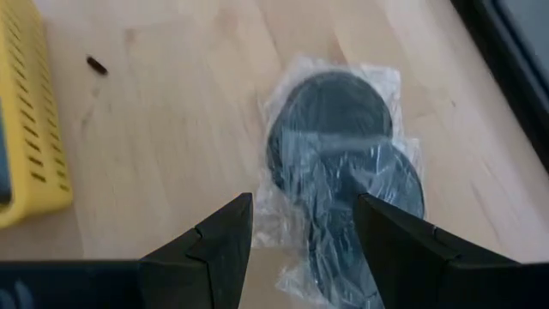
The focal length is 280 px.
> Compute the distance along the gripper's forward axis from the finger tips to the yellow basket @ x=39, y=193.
Approx. 0.4 in.
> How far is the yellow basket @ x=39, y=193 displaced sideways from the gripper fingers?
4.5 in to the left or so.
